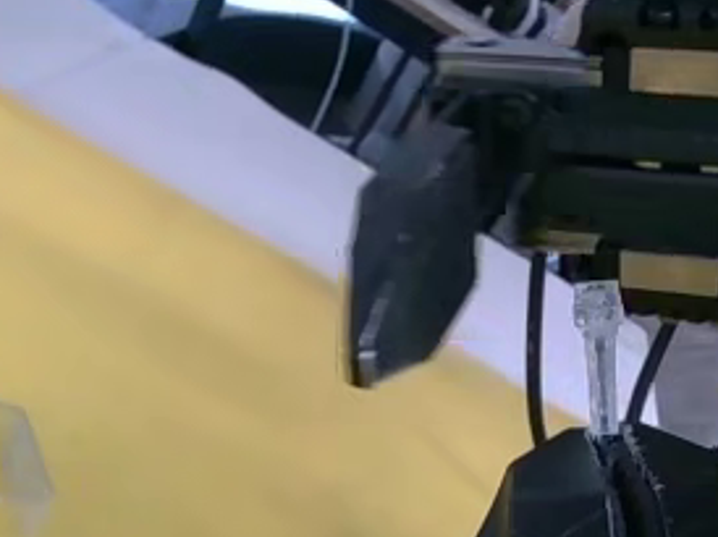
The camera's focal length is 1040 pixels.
**Give me the range from the camera to the surface at (535,210).**
About 18.3 centimeters from the camera.

**Depth to the surface at (213,205), please.**
It's about 55.6 centimeters away.

**Please give distance of the surface at (153,237) from the surface at (17,127).**
9.2 centimeters

**Which is more close to camera, the surface at (153,237) or the surface at (659,61)?**
It's the surface at (659,61).

